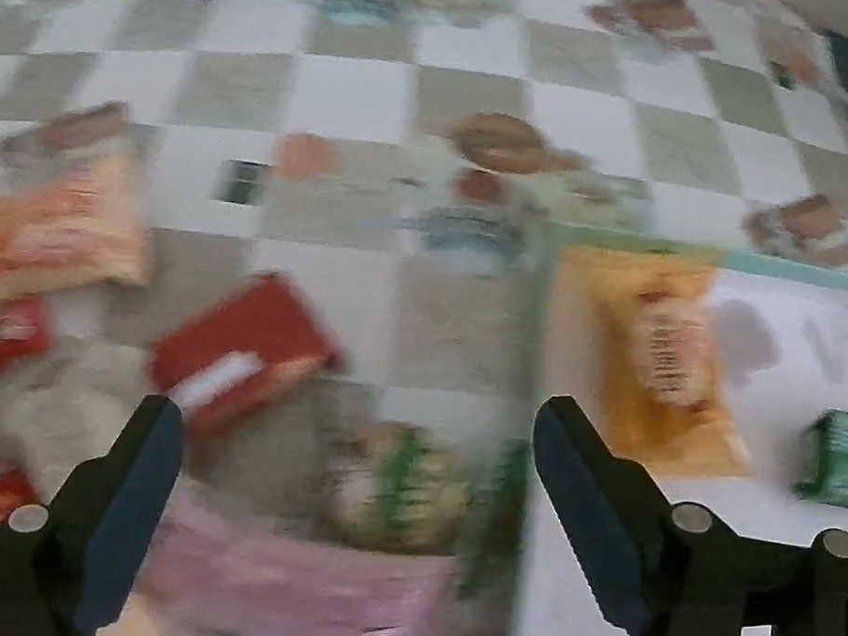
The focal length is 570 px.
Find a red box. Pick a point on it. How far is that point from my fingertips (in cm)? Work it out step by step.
Where the fingertips would meet: pixel (354, 404), depth ≈ 13.1 cm
Red box: pixel (256, 344), depth ≈ 21.6 cm
Ahead = object depth − fingertip depth = 21.6 − 13.1 = 8.5 cm
Right of the fingertips ≈ -3.8 cm
Down from the fingertips ≈ -0.1 cm
Distance = √(ahead² + right² + down²) = √(8.5² + (-3.8)² + (-0.1)²) = 9.3 cm
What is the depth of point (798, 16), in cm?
35.7
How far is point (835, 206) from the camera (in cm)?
27.4
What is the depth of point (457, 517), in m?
0.190
